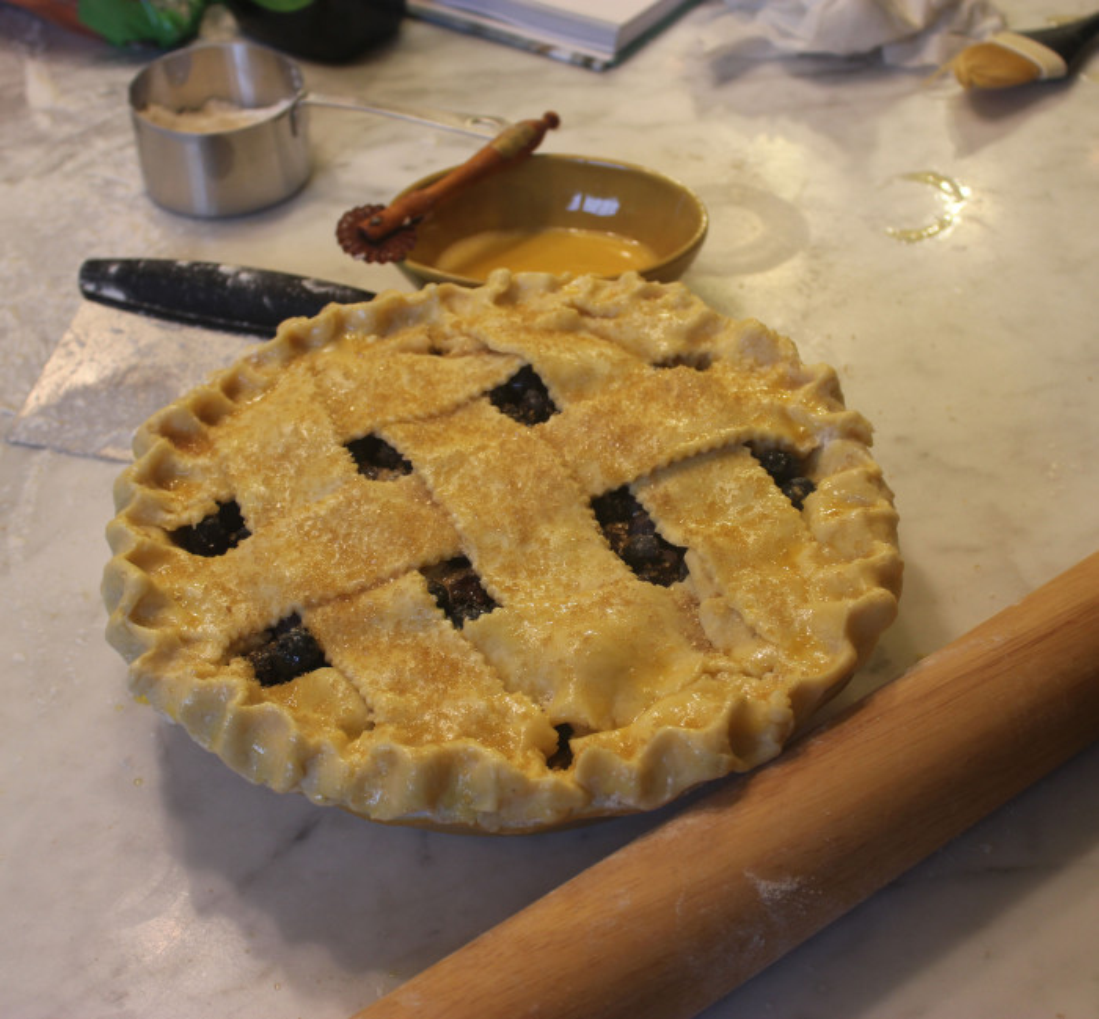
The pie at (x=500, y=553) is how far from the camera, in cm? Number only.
52.5
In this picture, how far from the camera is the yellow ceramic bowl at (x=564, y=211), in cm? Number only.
71.6
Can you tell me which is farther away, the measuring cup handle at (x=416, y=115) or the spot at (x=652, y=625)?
measuring cup handle at (x=416, y=115)
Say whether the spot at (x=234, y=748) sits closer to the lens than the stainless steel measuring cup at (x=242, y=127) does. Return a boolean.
True
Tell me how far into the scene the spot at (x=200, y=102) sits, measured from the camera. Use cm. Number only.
78.4
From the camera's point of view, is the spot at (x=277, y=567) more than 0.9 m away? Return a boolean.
False
